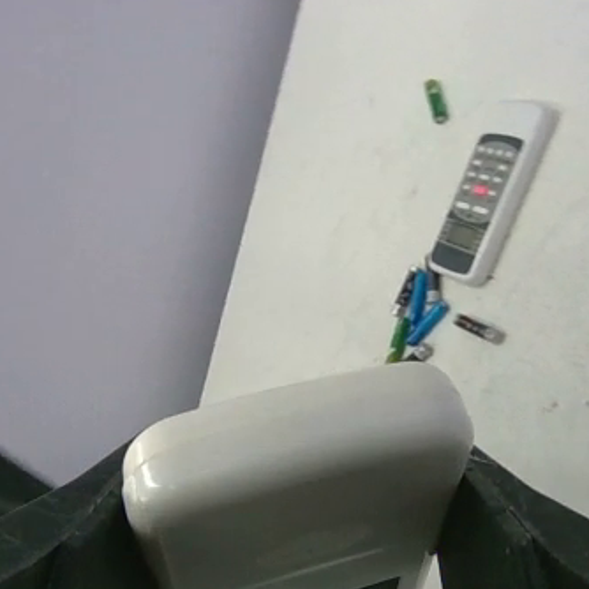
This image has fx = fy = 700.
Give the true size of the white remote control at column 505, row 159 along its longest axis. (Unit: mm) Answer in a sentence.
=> The true length of the white remote control at column 505, row 159, not its pixel size, is 131 mm.
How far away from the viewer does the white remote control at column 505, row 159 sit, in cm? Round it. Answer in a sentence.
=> The camera sees the white remote control at column 505, row 159 at a depth of 49 cm.
